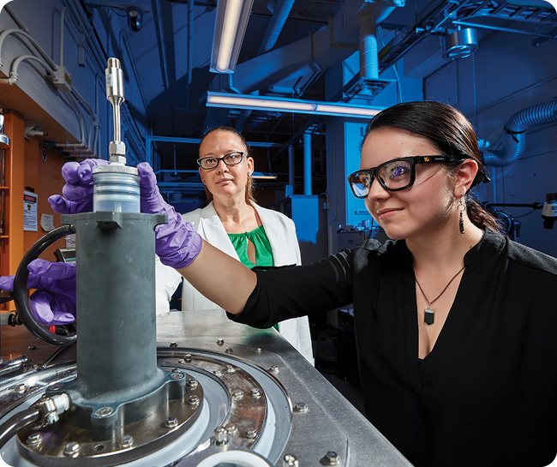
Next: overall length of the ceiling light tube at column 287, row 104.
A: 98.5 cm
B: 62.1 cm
A
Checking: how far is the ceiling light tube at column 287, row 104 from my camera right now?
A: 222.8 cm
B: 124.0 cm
A
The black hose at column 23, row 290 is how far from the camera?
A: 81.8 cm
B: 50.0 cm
B
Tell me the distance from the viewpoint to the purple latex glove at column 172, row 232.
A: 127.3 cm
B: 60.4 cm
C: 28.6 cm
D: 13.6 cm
B
